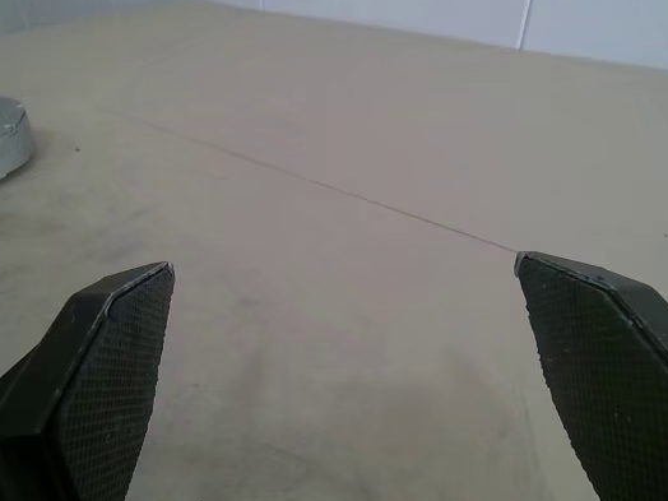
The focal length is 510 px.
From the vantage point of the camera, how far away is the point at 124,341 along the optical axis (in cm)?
7.5

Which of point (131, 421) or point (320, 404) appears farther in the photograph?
point (320, 404)

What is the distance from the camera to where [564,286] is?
0.09 meters

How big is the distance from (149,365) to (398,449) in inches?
4.24

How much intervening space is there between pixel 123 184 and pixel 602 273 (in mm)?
290

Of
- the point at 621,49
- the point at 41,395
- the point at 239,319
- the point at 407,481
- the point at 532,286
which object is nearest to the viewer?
the point at 41,395

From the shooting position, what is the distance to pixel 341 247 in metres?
0.26

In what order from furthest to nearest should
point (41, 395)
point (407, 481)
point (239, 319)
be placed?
point (239, 319)
point (407, 481)
point (41, 395)

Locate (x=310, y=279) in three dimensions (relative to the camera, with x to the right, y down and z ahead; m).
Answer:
(-0.011, 0.014, 0.236)

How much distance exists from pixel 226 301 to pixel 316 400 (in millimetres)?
67

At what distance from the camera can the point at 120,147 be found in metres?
0.35

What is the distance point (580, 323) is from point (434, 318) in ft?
0.44

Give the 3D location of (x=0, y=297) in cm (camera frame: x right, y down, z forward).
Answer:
(-15.9, 2.3, 22.7)

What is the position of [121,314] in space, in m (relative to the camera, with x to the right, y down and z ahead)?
(-0.032, 0.010, 0.074)

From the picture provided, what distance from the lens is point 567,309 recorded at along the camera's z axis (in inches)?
3.41

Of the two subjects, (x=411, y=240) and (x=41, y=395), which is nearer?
(x=41, y=395)

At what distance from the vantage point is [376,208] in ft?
0.94

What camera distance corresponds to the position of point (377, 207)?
0.935 ft

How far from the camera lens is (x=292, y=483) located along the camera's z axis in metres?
0.16

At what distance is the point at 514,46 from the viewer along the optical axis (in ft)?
1.77

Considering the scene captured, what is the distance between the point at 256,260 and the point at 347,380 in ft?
0.28

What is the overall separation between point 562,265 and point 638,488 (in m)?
0.04

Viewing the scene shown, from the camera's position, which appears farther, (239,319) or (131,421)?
(239,319)
